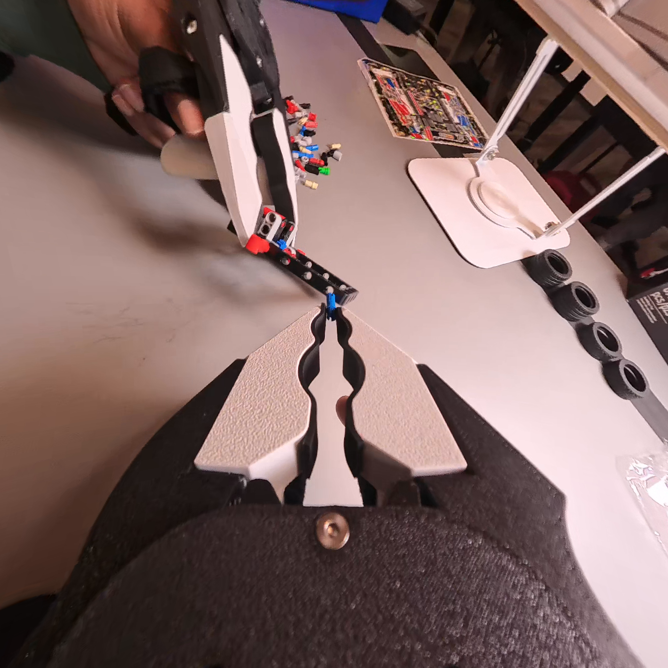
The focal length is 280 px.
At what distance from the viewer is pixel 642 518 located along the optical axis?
0.243 metres

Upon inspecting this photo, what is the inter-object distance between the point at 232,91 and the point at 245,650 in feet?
0.688

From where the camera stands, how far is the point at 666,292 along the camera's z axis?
0.350m

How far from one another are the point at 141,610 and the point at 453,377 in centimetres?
24.0

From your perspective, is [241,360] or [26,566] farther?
[26,566]

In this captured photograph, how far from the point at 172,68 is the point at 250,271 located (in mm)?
118

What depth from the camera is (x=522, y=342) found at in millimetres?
287

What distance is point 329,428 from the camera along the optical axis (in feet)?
0.630

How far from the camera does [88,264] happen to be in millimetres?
186

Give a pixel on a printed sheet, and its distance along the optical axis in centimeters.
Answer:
(423, 105), 42.7 centimeters

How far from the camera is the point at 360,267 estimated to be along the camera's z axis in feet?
0.851

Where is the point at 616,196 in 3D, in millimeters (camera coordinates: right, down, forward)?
(1614, -786, 1600)

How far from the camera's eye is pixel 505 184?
0.398m

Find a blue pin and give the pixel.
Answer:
(329, 301)

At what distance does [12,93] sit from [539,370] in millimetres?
510

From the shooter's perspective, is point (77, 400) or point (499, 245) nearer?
point (77, 400)

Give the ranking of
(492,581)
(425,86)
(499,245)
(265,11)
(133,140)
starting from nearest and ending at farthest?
(492,581), (133,140), (499,245), (265,11), (425,86)

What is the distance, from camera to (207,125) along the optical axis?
14.7cm

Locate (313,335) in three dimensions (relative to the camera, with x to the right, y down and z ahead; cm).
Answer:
(-0.8, 0.1, 11.0)
